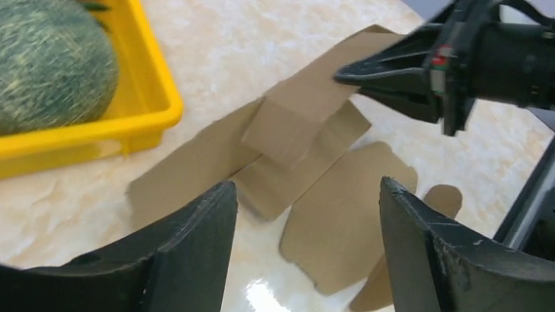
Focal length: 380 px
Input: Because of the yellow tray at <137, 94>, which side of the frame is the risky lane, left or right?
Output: left
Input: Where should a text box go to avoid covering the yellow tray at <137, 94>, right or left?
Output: right
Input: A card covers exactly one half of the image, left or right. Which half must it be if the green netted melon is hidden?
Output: left
